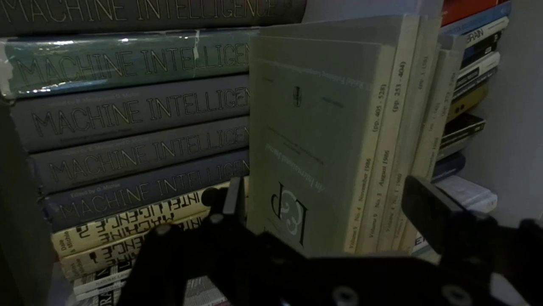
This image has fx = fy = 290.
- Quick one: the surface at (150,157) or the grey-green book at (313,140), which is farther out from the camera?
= surface at (150,157)
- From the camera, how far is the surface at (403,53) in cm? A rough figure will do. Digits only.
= 15
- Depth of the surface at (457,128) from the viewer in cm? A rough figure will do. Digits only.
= 49
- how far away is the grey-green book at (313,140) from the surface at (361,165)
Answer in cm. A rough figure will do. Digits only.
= 5
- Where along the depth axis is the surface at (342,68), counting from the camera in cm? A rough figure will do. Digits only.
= 17
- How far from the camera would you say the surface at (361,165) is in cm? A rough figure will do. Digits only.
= 16
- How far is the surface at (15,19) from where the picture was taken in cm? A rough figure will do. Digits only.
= 20
